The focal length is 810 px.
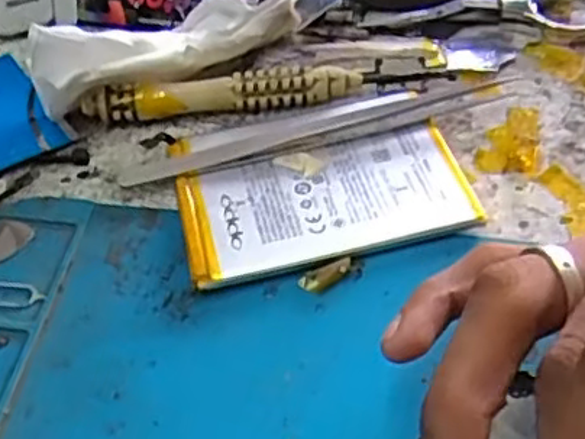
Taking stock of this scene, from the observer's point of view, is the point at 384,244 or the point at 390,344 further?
the point at 384,244

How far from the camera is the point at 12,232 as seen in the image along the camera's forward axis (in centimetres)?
24.8

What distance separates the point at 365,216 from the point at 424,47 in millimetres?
86

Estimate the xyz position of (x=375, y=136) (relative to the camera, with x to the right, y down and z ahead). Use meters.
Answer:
(0.027, -0.027, 0.260)

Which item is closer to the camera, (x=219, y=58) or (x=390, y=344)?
(x=390, y=344)

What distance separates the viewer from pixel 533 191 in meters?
0.249

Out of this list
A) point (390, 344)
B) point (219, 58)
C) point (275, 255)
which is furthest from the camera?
point (219, 58)

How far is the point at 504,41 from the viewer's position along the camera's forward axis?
0.978ft

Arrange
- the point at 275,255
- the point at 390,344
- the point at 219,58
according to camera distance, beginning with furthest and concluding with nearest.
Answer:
the point at 219,58 → the point at 275,255 → the point at 390,344

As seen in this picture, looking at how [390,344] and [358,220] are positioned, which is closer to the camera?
[390,344]

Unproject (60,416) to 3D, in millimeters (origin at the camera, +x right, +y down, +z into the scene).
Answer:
(-58, 49, 208)

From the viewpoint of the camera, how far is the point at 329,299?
22.6cm

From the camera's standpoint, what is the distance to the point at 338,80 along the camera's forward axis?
0.274 meters

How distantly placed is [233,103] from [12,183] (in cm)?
7.6

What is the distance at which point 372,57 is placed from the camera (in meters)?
0.288

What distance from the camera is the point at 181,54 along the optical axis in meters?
0.269

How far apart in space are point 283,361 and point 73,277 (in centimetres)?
6.7

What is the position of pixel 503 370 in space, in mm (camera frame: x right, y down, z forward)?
(40, 28, 155)

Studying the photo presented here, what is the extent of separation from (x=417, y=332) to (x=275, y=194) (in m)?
0.074

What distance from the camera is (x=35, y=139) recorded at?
273mm

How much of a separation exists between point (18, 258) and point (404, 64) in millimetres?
143

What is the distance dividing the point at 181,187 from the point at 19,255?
0.051m

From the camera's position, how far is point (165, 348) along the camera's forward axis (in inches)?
8.63
